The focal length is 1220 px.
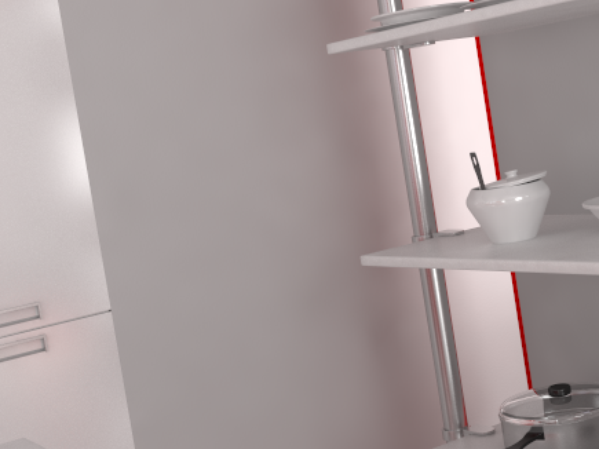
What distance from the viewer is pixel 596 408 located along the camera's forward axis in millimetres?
2756

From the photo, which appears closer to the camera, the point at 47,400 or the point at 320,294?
the point at 47,400

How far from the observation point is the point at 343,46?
2.82m

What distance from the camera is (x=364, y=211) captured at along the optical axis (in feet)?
11.7

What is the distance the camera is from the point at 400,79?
3.08 metres

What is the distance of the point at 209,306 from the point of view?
3325 millimetres

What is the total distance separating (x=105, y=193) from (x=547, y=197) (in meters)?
1.15

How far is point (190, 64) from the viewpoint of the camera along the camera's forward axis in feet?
10.8

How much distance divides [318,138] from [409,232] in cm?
41

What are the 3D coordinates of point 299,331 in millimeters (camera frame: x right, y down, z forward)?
(3, 297, 3460)

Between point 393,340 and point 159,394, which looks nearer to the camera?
point 159,394

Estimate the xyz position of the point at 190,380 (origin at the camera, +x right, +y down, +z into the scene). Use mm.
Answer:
(-280, 408, 3297)

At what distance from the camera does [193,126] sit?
10.8 feet

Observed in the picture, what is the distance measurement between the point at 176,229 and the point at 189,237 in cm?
4

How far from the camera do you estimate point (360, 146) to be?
11.7 feet

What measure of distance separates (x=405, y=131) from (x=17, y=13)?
0.99 m

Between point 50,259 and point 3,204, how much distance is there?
0.18 meters

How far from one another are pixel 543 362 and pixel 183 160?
43.9 inches

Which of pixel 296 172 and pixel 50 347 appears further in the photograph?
pixel 296 172

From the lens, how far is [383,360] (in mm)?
3601

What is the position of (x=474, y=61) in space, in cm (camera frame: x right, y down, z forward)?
(55, -51, 378)
